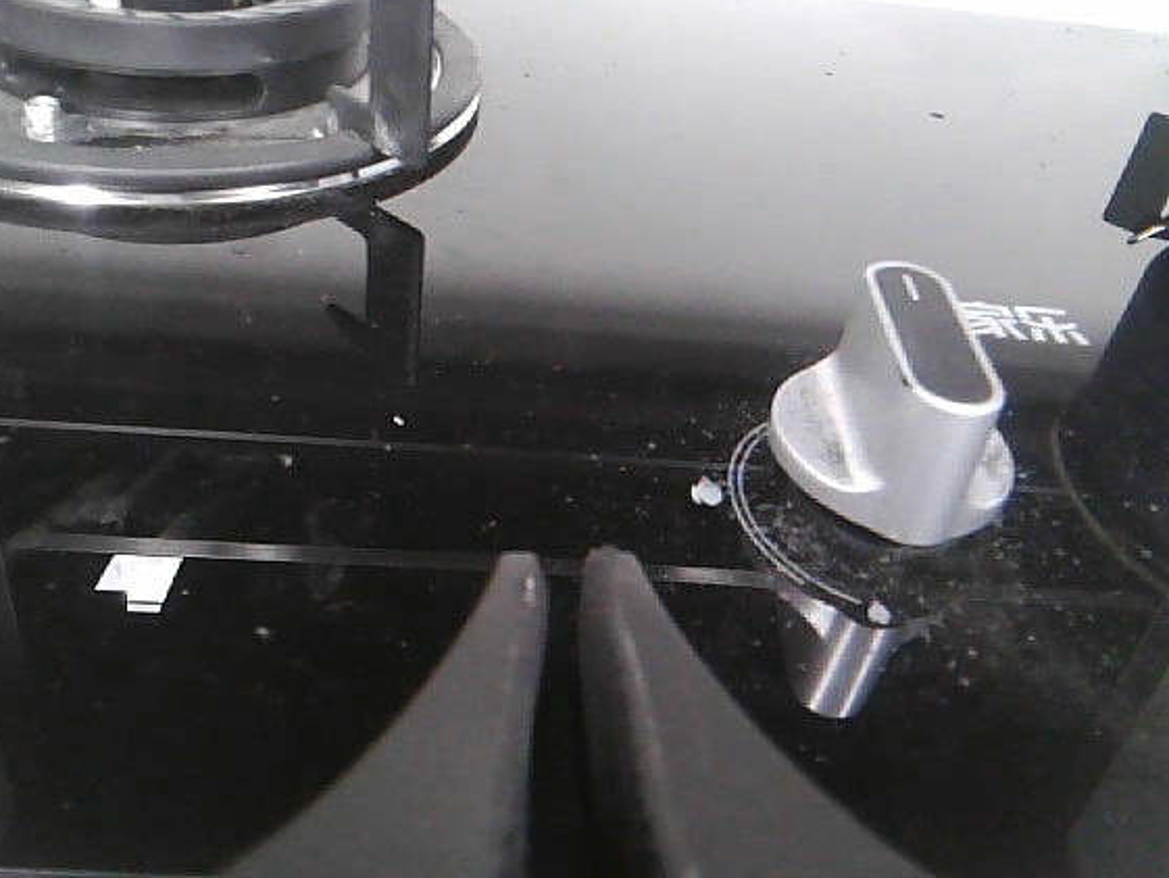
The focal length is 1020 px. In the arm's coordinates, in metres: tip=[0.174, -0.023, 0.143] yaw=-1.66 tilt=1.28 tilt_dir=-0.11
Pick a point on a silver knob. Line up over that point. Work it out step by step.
Silver knob: pixel (886, 430)
Spot straight below the gripper: (535, 803)
Gap right in the image ≈ 0.053 m
Gap up in the image ≈ 0.053 m
Image right, in the arm's axes = (cos(yaw), sin(yaw)) = (cos(-1.66), sin(-1.66)) = (-0.089, -0.996)
Image up, in the arm's axes = (-sin(yaw), cos(yaw)) = (0.996, -0.089)
Move = gap right · image right + gap up · image up = 0.053 · (-0.089, -0.996) + 0.053 · (0.996, -0.089) = (0.048, -0.058) m
Target = tip + move = (0.174, -0.023) + (0.048, -0.058) = (0.222, -0.081) m
Length of the move = √(0.048² + (-0.058)²) = 0.075 m
Lined up before the move (within 0.02 m)? 0.075 ≥ 0.02, so no
